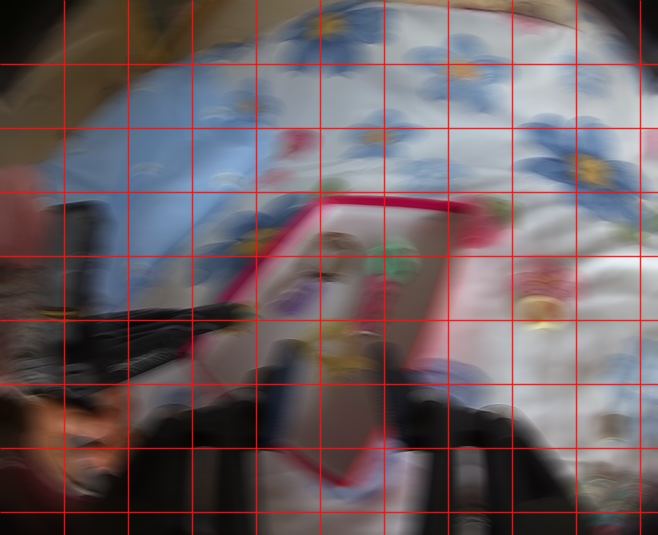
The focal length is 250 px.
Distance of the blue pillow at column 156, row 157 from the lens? 55.9 centimetres
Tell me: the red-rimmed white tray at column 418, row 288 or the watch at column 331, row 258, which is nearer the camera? the red-rimmed white tray
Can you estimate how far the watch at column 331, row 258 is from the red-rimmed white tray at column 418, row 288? 11.4 centimetres
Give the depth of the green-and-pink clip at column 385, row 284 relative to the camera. 22.6 centimetres
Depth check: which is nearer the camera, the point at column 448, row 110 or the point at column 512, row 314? the point at column 512, row 314
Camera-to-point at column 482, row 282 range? 22.4 centimetres
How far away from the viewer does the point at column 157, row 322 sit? 17.0 centimetres
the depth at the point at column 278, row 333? 24.8 centimetres
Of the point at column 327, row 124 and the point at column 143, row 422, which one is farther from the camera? the point at column 327, row 124
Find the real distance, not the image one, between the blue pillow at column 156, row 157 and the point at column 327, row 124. 52.2 centimetres
